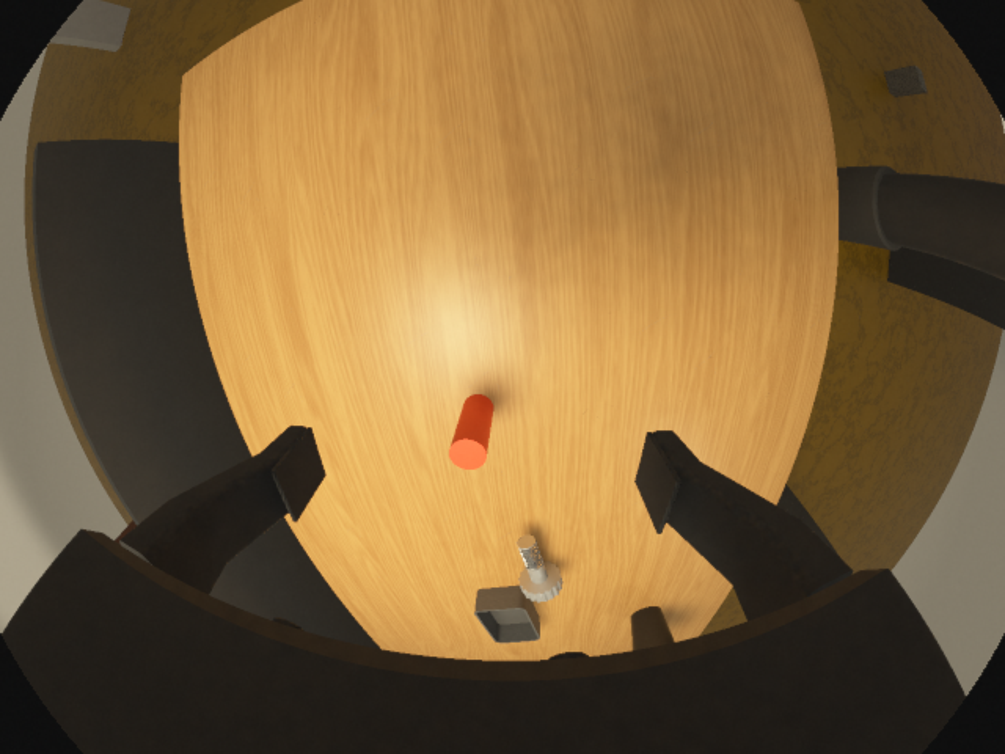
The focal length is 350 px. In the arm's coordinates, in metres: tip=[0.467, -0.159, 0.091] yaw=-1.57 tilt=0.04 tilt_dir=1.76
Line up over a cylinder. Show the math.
Cylinder: pixel (471, 432)
Spot straight below the gripper: (502, 317)
Offset right in the image: about -0.018 m
Offset up in the image: about -0.065 m
Image right, in the arm's axes = (cos(yaw), sin(yaw)) = (cos(-1.57), sin(-1.57)) = (0.001, -1.000)
Image up, in the arm's axes = (-sin(yaw), cos(yaw)) = (1.000, 0.001)
Move = offset right * image right + offset up * image up = -0.018 * (0.001, -1.000) + (-0.065) * (1.000, 0.001) = (-0.065, 0.018) m
Goal = tip + move = (0.467, -0.159) + (-0.065, 0.018) = (0.402, -0.141) m
Length of the move = sqrt((-0.065)^2 + 0.018^2) = 0.067 m
Already lined up (within 0.02 m)? 0.067 >= 0.02, so no
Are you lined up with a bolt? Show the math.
Bolt: pixel (540, 578)
Spot straight below the gripper: (502, 317)
Offset right in the image: about 0.044 m
Offset up in the image: about -0.273 m
Image right, in the arm's axes = (cos(yaw), sin(yaw)) = (cos(-1.57), sin(-1.57)) = (0.001, -1.000)
Image up, in the arm's axes = (-sin(yaw), cos(yaw)) = (1.000, 0.001)
Move = offset right * image right + offset up * image up = 0.044 * (0.001, -1.000) + (-0.273) * (1.000, 0.001) = (-0.273, -0.044) m
Goal = tip + move = (0.467, -0.159) + (-0.273, -0.044) = (0.194, -0.203) m
Length of the move = sqrt((-0.273)^2 + (-0.044)^2) = 0.277 m
Lined up (within 0.02 m)? 0.277 >= 0.02, so no
